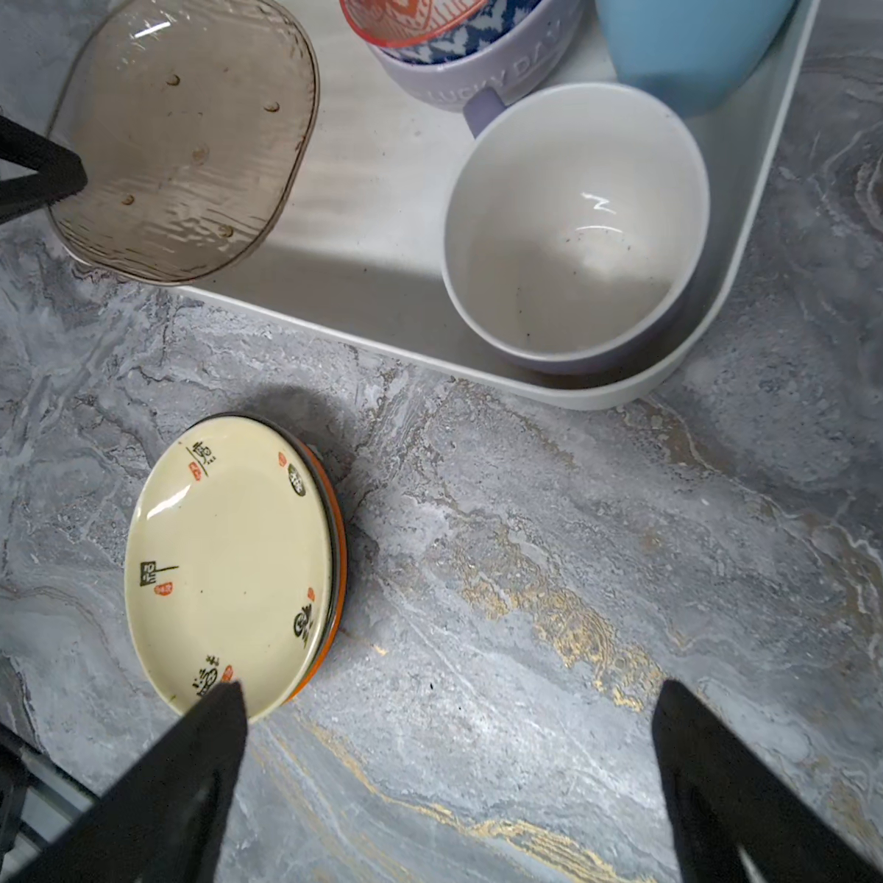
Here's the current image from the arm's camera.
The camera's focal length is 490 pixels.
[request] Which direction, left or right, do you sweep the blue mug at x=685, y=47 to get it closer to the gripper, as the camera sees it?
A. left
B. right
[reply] A
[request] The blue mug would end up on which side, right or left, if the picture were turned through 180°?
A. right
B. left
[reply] B
